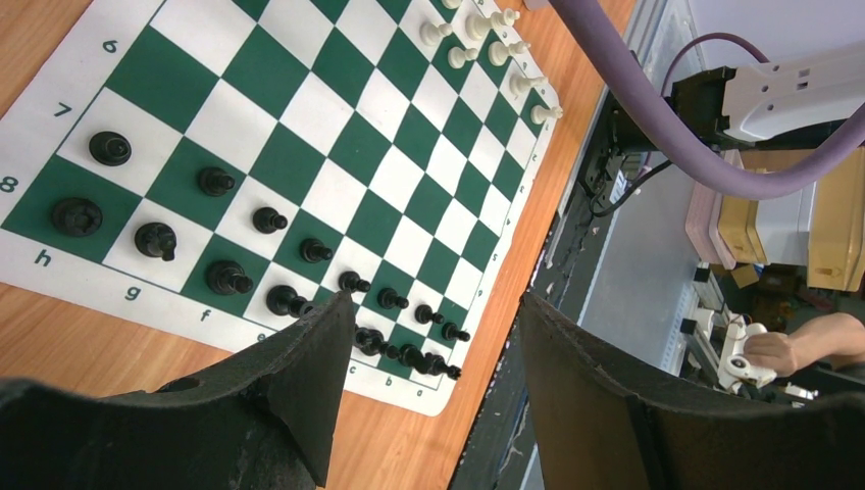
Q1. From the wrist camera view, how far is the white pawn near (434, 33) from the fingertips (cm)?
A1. Close to 25.6 centimeters.

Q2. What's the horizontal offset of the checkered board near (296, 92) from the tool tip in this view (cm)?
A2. Probably 8.5 centimeters to the left.

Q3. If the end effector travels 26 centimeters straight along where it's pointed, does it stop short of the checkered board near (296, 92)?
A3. no

